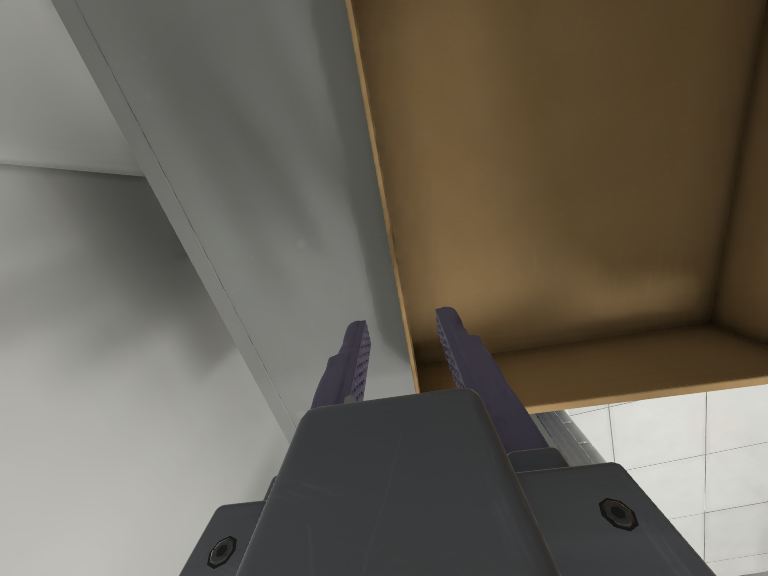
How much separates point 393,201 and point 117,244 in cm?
61.9

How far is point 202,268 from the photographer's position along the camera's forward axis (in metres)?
0.27

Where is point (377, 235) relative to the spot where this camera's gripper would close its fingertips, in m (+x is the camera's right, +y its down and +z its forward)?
(-0.017, -0.072, 0.093)

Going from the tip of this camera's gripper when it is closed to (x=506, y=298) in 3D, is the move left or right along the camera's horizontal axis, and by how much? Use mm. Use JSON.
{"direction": "right", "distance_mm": 108}

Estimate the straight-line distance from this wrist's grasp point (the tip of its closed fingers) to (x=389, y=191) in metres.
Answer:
0.13

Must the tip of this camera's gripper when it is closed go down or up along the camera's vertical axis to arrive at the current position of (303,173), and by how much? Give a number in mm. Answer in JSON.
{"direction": "up", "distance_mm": 123}

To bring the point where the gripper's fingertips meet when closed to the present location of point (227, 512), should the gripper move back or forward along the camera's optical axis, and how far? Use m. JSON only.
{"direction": "back", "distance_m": 0.110}

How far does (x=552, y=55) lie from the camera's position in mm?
212

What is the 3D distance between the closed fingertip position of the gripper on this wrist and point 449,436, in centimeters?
12.9

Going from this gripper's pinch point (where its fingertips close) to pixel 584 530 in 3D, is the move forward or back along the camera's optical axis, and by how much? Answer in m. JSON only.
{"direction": "back", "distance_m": 0.123}

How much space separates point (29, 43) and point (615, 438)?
1.98 m

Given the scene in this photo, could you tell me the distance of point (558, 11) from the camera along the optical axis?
8.04 inches

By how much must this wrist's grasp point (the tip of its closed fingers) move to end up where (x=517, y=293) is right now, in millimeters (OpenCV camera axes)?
(118, -18, 103)

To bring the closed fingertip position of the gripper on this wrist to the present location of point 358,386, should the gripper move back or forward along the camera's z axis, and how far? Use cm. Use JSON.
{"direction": "back", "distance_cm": 5.1}

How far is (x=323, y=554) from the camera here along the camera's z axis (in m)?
0.03

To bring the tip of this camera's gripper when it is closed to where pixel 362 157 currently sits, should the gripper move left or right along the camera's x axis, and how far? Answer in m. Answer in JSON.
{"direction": "left", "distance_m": 0.029}

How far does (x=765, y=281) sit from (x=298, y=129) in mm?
400

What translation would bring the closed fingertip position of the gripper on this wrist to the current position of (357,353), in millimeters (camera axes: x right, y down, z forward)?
(-23, 7, -37)

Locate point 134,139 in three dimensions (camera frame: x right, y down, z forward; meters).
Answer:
(-0.215, -0.128, 0.241)

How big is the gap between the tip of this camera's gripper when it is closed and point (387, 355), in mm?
140
